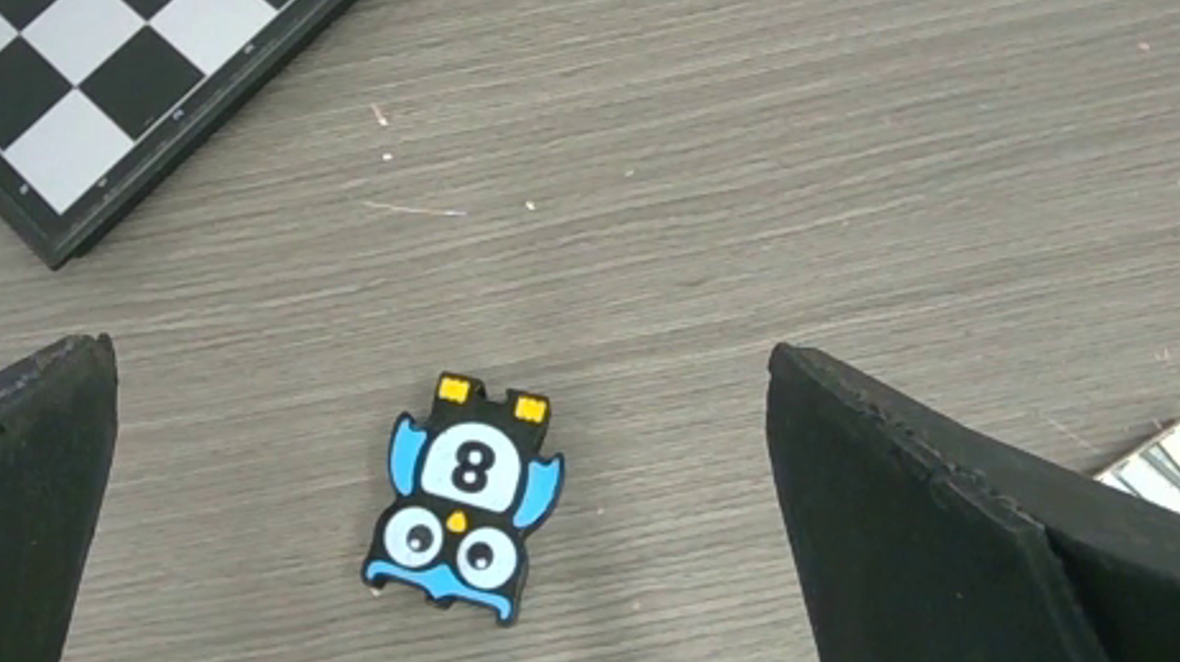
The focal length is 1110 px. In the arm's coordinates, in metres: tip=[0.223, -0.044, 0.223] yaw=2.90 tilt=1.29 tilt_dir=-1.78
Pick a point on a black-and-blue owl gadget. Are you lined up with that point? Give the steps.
Black-and-blue owl gadget: at (468, 499)
Going straight down, the gripper lands at: (514, 556)
Gap right in the image ≈ -0.013 m
Gap up in the image ≈ 0.016 m
Image right, in the arm's axes = (cos(yaw), sin(yaw)) = (cos(2.90), sin(2.90)) = (-0.971, 0.239)
Image up, in the arm's axes = (-sin(yaw), cos(yaw)) = (-0.239, -0.971)
Move = gap right × image right + gap up × image up = -0.013 × (-0.971, 0.239) + 0.016 × (-0.239, -0.971) = (0.009, -0.019) m
Goal = tip + move = (0.223, -0.044) + (0.009, -0.019) = (0.232, -0.063) m
Length of the move = √(0.009² + (-0.019)²) = 0.021 m
Lined up (within 0.02 m)? 0.021 ≥ 0.02, so no
